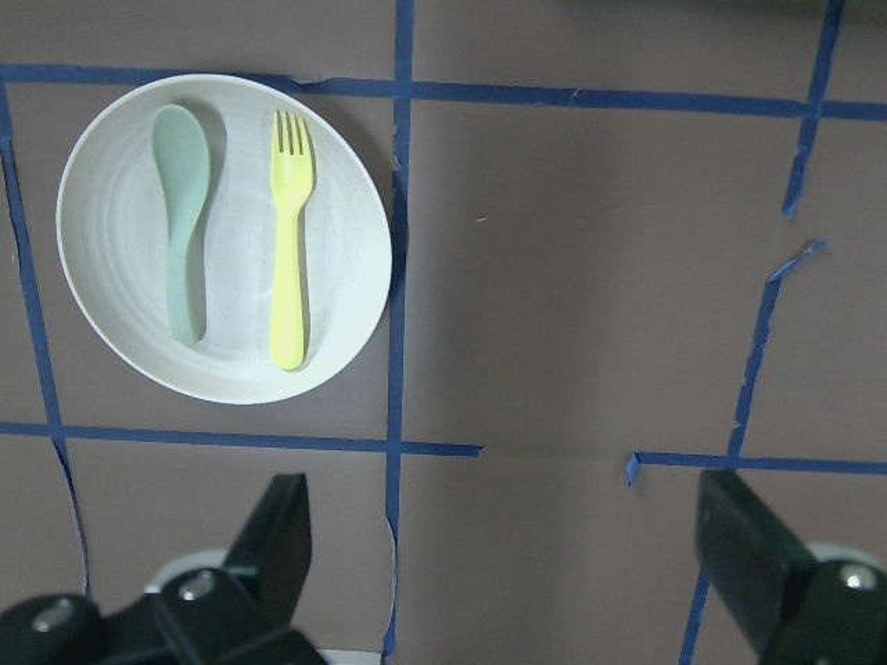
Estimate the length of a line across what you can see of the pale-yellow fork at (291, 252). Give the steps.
Physical size ≈ 15.8 cm
Edges: (291, 370), (293, 114)
Size in pixels = √((293 − 291)² + (370 − 114)²) = 256 px
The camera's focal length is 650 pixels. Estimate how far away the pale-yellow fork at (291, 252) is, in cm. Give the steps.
Distance = focal length × physical size / size in pixels = 650 × 15.8 / 256 = 40.1 cm
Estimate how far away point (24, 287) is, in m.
0.424
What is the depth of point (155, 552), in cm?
49.2
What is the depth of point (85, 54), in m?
0.372
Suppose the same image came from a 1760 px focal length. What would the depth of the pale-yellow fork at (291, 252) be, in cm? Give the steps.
Distance = focal length × physical size / size in pixels = 1760 × 15.8 / 256 = 108.6 cm
